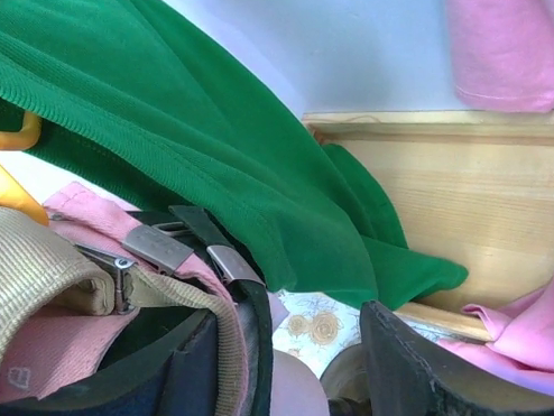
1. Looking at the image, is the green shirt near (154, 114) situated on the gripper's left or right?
Left, I think.
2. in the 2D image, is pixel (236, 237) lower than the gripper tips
No.
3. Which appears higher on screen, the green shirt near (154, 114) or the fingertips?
The green shirt near (154, 114) is higher in the frame.
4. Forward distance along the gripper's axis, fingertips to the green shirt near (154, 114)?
Estimated 0.109 metres.
